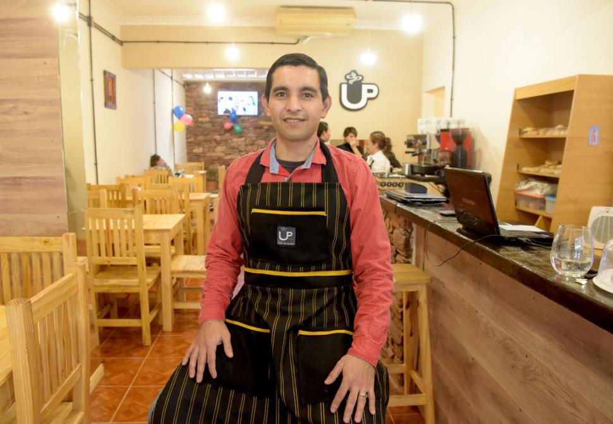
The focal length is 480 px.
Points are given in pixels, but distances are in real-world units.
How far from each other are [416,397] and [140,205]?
2029 mm

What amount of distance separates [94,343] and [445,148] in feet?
14.4

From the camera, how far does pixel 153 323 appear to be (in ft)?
12.1

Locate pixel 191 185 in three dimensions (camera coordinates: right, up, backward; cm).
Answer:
(-144, 34, -598)

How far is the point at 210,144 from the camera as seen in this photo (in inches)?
496

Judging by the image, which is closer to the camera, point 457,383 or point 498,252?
point 498,252

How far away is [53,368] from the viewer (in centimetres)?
139

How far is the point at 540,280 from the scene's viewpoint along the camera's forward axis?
4.10 ft

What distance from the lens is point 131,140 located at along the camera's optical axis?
25.0 ft

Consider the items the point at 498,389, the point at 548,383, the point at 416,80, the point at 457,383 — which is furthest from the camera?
the point at 416,80

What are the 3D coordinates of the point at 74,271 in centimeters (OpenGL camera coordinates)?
(-75, -19, -155)

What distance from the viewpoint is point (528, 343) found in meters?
1.52

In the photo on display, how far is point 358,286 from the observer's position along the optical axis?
4.75 ft

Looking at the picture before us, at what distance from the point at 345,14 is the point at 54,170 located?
213 inches

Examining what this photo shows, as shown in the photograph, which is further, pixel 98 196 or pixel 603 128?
pixel 98 196

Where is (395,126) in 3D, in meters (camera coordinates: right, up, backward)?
(1.49, 1.44, -8.03)

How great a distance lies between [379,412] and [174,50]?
7.39 meters

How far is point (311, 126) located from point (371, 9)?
6267 millimetres

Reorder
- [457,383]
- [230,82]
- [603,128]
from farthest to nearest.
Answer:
1. [230,82]
2. [603,128]
3. [457,383]

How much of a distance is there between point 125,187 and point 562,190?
3.88 m

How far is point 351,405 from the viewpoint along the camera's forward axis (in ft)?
3.97

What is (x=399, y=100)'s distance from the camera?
797 centimetres

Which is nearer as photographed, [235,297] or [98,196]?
[235,297]
